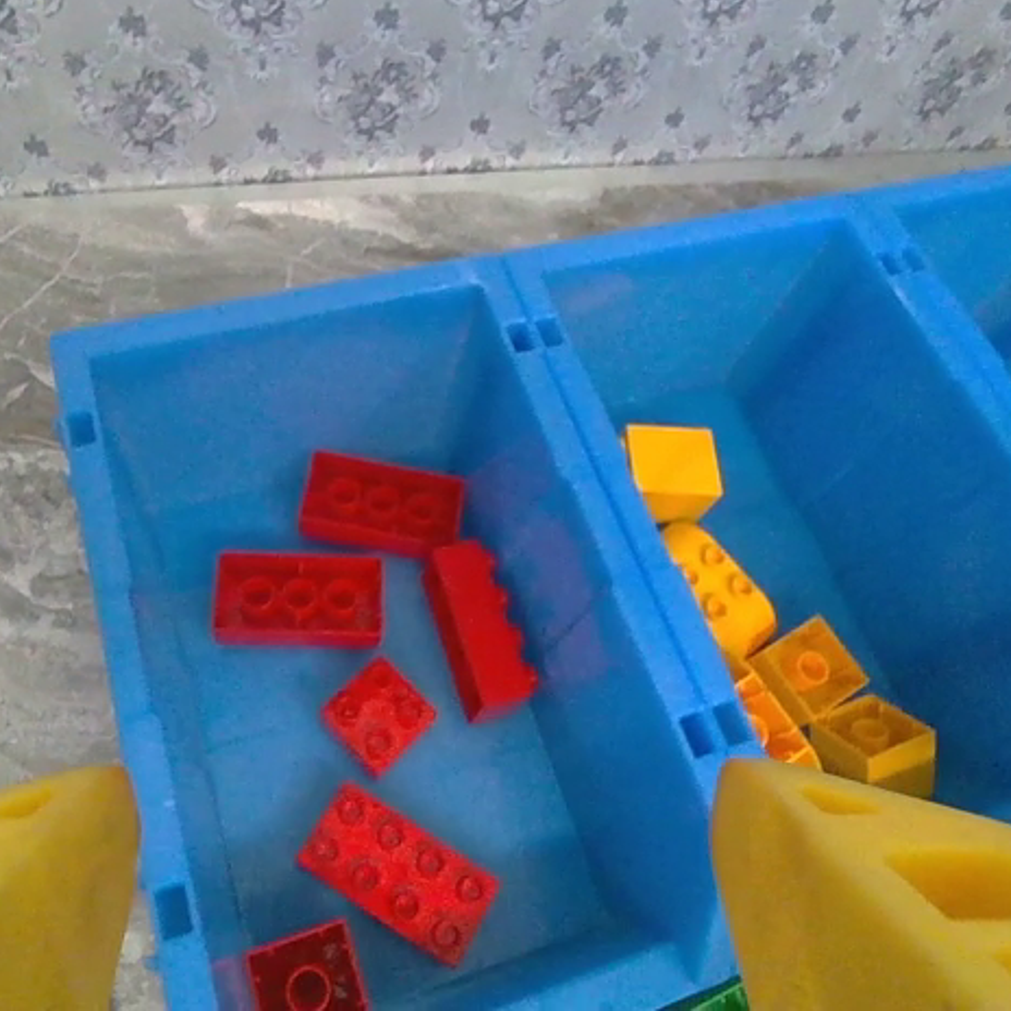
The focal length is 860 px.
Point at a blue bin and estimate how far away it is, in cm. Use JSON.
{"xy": [197, 412], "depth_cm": 30.6}
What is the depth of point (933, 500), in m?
0.319
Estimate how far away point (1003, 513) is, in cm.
29.2
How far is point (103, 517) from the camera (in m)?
0.240
